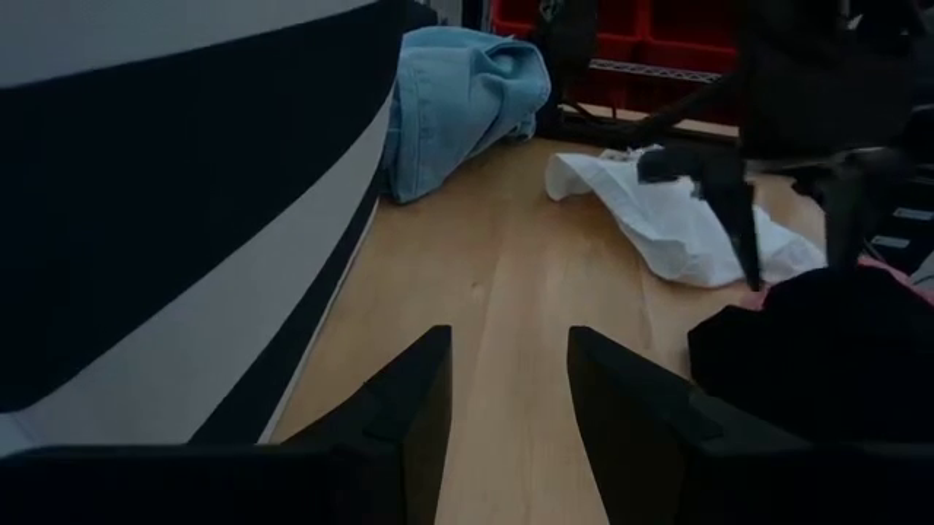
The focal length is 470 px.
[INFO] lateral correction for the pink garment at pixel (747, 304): 194 millimetres to the right
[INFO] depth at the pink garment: 348 millimetres
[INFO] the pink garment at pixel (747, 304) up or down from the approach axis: down
